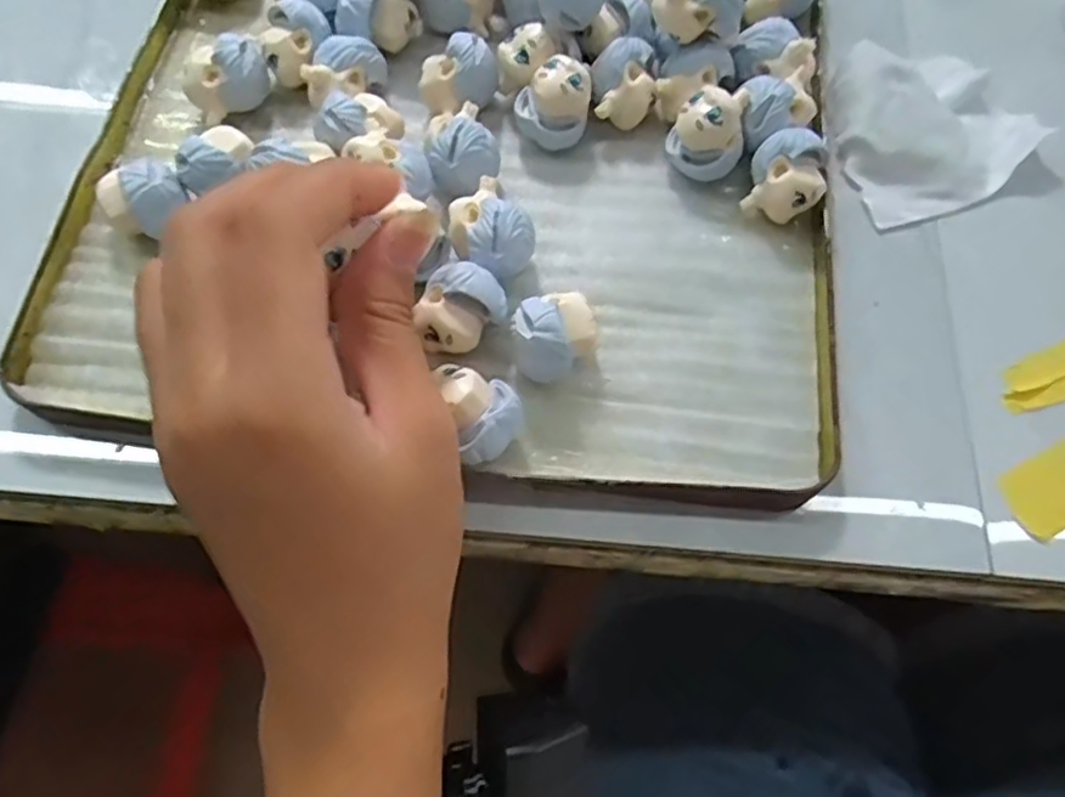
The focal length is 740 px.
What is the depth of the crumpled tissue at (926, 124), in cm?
25.6
